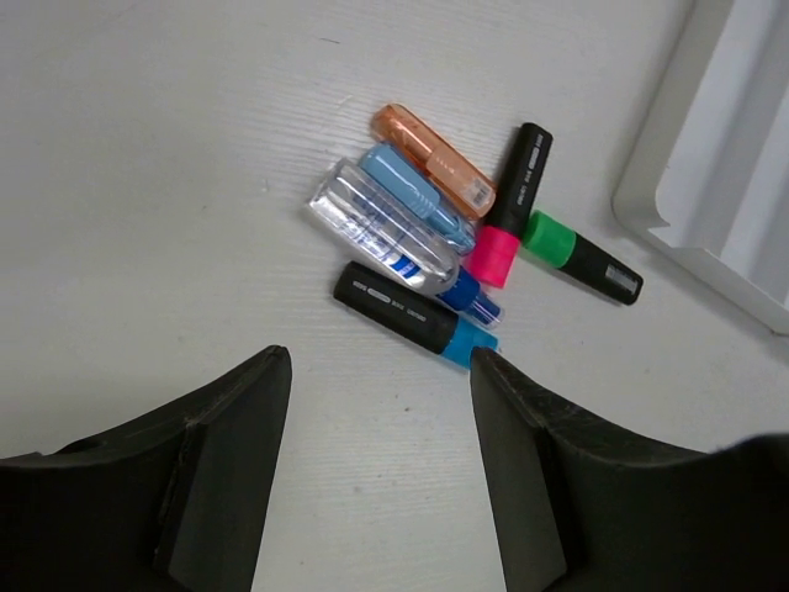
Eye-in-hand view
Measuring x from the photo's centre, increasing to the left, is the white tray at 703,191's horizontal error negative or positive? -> negative
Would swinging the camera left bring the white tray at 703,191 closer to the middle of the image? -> no
